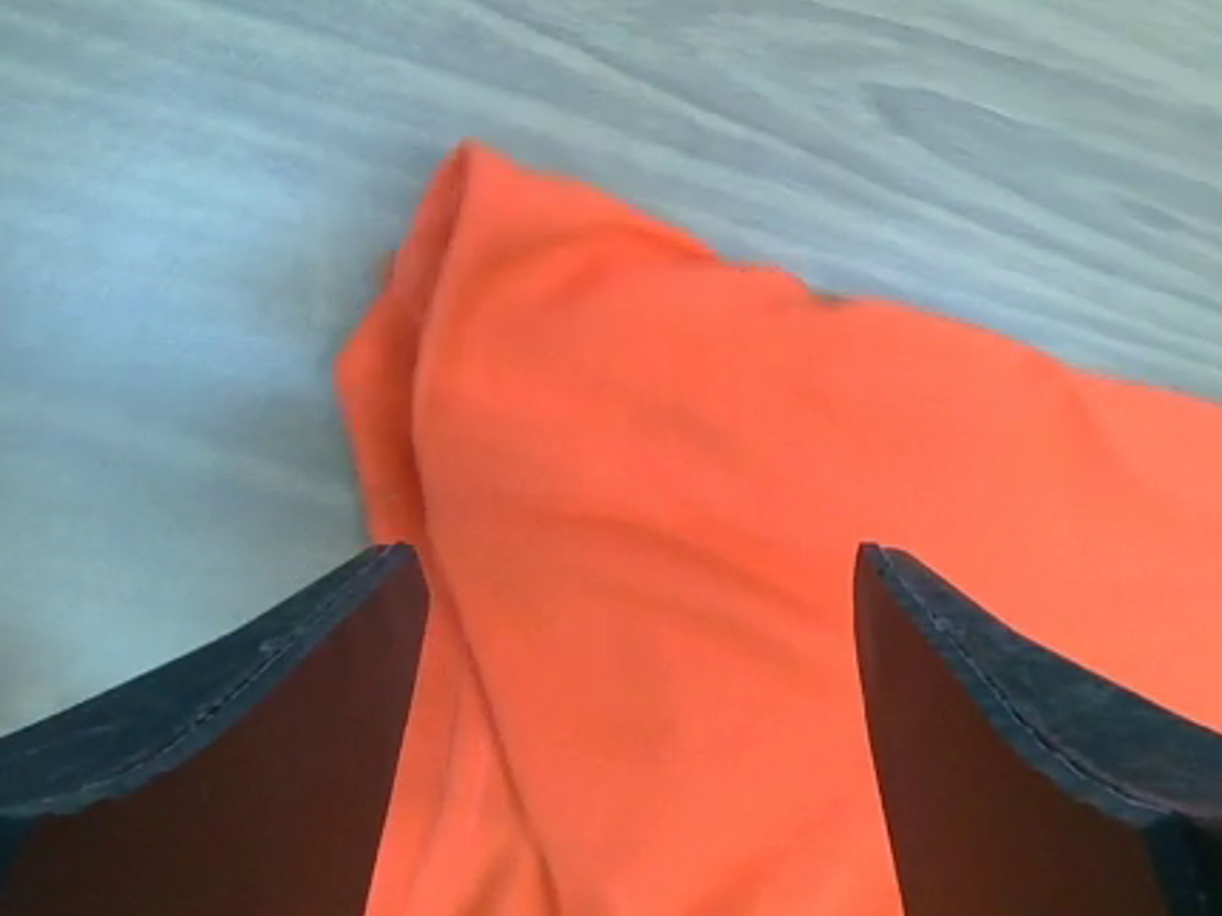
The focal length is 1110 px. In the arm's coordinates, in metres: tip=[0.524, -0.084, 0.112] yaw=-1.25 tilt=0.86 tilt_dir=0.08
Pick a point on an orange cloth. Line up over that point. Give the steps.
Orange cloth: at (636, 446)
Where the gripper would land: (543, 501)
Offset right in the picture ≈ 0.020 m
Offset up in the picture ≈ 0.011 m
Picture right, in the arm's axes = (cos(yaw), sin(yaw)) = (cos(-1.25), sin(-1.25)) = (0.315, -0.949)
Picture up, in the arm's axes = (-sin(yaw), cos(yaw)) = (0.949, 0.315)
Move = offset right × picture right + offset up × picture up = 0.020 × (0.315, -0.949) + 0.011 × (0.949, 0.315) = (0.017, -0.016) m
Target = tip + move = (0.524, -0.084) + (0.017, -0.016) = (0.541, -0.100) m
Length of the move = √(0.017² + (-0.016)²) = 0.023 m
Already lined up (within 0.02 m)? 0.023 ≥ 0.02, so no
